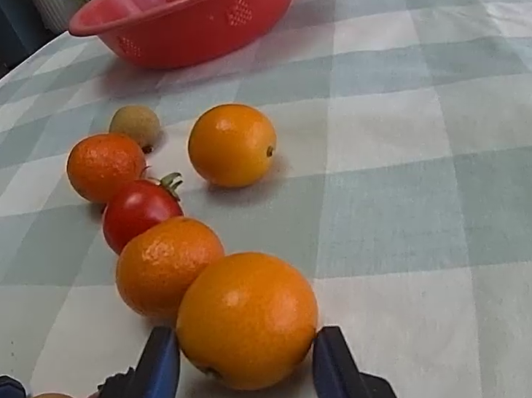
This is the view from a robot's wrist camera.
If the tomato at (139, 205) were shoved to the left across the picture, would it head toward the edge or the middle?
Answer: the edge
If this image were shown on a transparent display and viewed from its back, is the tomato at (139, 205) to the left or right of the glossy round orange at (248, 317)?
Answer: right
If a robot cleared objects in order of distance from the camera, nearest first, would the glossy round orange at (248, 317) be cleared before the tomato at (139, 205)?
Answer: yes
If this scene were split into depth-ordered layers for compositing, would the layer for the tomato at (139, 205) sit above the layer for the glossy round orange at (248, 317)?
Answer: no
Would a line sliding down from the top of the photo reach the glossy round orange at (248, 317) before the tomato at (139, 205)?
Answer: no
